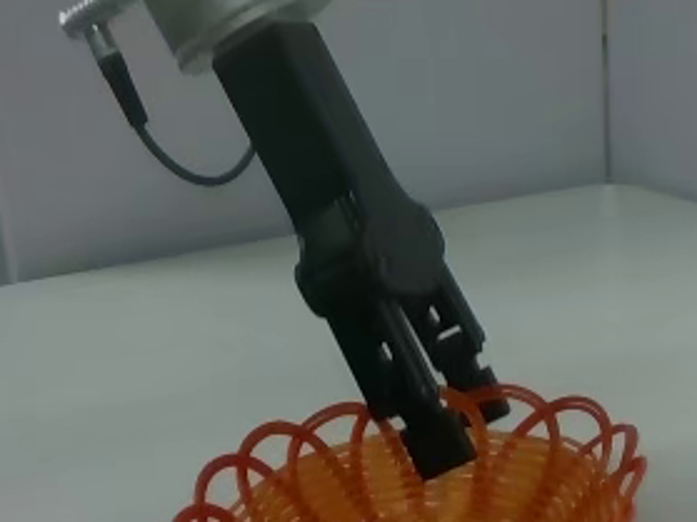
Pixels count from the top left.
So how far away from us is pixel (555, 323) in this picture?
~700 mm
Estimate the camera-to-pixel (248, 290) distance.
~811 mm
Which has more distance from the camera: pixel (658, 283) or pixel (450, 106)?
pixel (450, 106)
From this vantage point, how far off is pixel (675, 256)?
~805 mm
